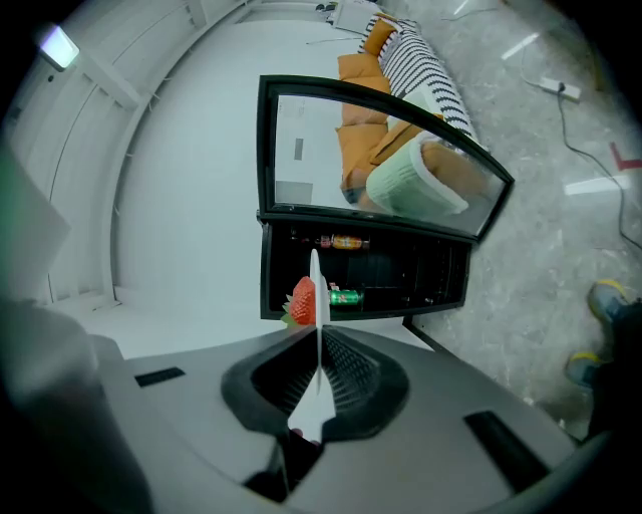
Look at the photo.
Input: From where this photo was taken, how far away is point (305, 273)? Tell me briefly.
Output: Its depth is about 76.9 cm.
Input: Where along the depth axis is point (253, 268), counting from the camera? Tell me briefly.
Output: About 99.1 cm.
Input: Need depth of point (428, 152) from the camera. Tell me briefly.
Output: 40.0 cm or so.
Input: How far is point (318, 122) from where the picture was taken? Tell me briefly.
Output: Its depth is about 32.7 cm.
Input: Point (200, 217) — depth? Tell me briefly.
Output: Looks like 91.1 cm.
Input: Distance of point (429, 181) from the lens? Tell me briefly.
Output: Around 45.8 cm.
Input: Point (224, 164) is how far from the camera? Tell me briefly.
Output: 90.7 cm or so.
